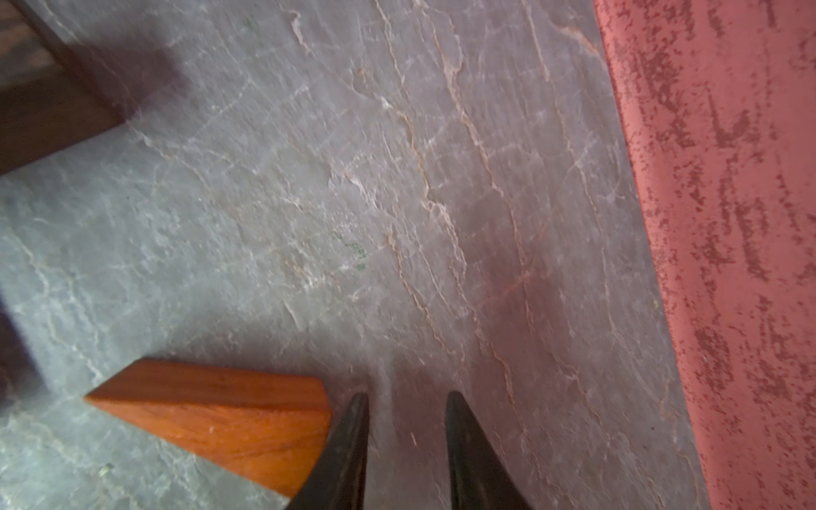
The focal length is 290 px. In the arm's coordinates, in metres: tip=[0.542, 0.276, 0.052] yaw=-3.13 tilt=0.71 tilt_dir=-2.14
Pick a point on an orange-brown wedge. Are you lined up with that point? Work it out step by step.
Orange-brown wedge: at (230, 415)
Going straight down, the gripper lands at: (373, 383)
Gap right in the picture ≈ -0.051 m
Gap up in the picture ≈ 0.007 m (as if seen from straight overhead; perspective puts the point's pixel below the landing spot)
Picture right, in the arm's axes = (cos(yaw), sin(yaw)) = (cos(-3.13), sin(-3.13)) = (-1.000, -0.012)
Picture up, in the arm's axes = (-sin(yaw), cos(yaw)) = (0.012, -1.000)
Move = gap right * picture right + gap up * picture up = -0.051 * (-1.000, -0.012) + 0.007 * (0.012, -1.000) = (0.051, -0.006) m
Target = tip + move = (0.542, 0.276) + (0.051, -0.006) = (0.593, 0.270) m
Length of the move = sqrt(0.051^2 + (-0.006)^2) = 0.051 m
Lined up (within 0.02 m)? 0.051 >= 0.02, so no
